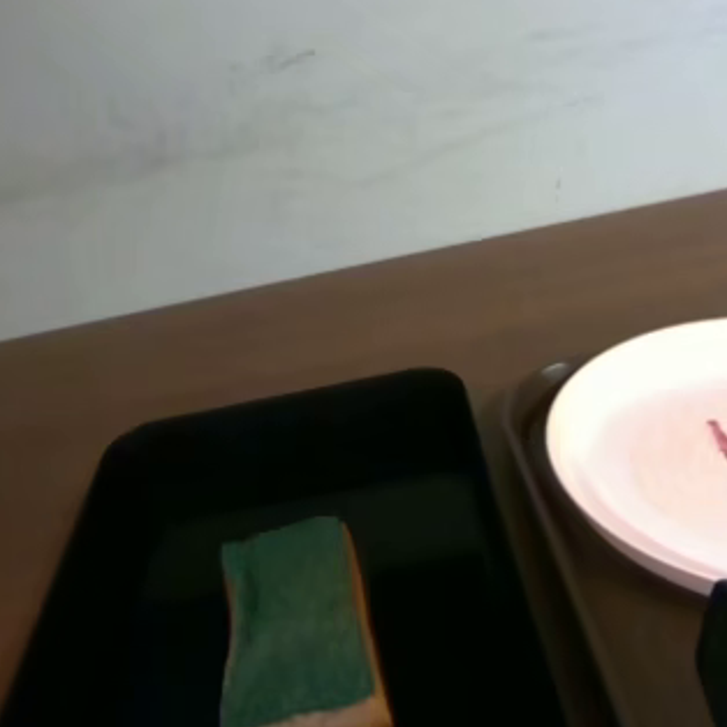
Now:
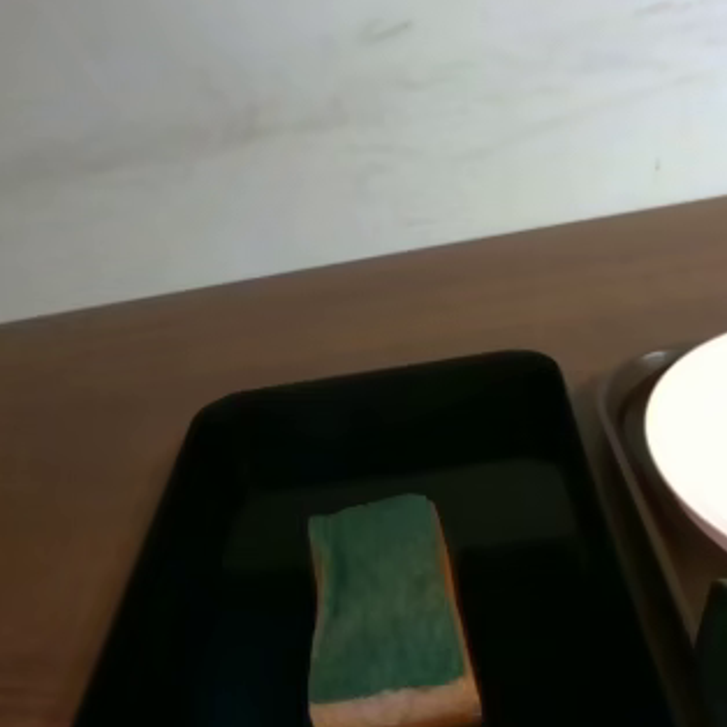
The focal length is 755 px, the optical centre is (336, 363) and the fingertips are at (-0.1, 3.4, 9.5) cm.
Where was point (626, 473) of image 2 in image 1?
[529, 485]
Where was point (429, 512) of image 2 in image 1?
[341, 533]
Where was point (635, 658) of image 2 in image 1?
[536, 666]
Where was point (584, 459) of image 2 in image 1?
[487, 474]
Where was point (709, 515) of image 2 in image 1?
[607, 520]
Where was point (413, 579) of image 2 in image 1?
[324, 601]
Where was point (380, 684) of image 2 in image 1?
[291, 708]
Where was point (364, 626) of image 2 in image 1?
[275, 651]
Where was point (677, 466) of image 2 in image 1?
[577, 473]
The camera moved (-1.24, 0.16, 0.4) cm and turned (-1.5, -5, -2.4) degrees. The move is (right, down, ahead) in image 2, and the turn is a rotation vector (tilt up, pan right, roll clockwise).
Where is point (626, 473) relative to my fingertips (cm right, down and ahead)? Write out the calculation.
Match in image 1: (529, 485)
Lens distortion: small
Corrected for the turn = (529, 485) rotated by (1.5, 5, 2.4) degrees = (595, 477)
Shift in x = 595 − 626 = -31 px
Pixels from centre = 595 − 336 = 259 px
Depth = (focal length × move right − pixels from centre × move ahead) / shift = (755 × (-1.24) − 259 × 0.4) / (-31) = (-936.2 − 103.6) / (-31) = -1039.8 / (-31) = 33.5 cm
Right of the camera = (x − centre x) × depth / focal length = (626 − 336) × 33.5 / 755 = 12.9 cm
Down from the camera = (y − centre y) × depth / focal length = (473 − 363) × 33.5 / 755 = 4.9 cm
Offset = (right, down, depth) − fingertips = (12.9, 4.9, 33.5) − (-0.1, 3.4, 9.5) = (13.0, 1.5, 24.0) cm
Is that point where the fingertips would close? no
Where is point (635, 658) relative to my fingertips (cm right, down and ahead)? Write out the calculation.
Match in image 1: (536, 666)
Lens distortion: small
Corrected for the turn = (536, 666) rotated by (1.5, 5, 2.4) degrees = (593, 661)
Shift in x = 593 − 635 = -42 px
Pixels from centre = 593 − 336 = 257 px
Depth = (focal length × move right − pixels from centre × move ahead) / shift = (755 × (-1.24) − 257 × 0.4) / (-42) = (-936.2 − 102.8) / (-42) = -1039 / (-42) = 24.7 cm
Right of the camera = (x − centre x) × depth / focal length = (635 − 336) × 24.7 / 755 = 9.8 cm
Down from the camera = (y − centre y) × depth / focal length = (658 − 363) × 24.7 / 755 = 9.7 cm
Offset = (right, down, depth) − fingertips = (9.8, 9.7, 24.7) − (-0.1, 3.4, 9.5) = (9.9, 6.3, 15.2) cm
Is that point where the fingertips would close? no
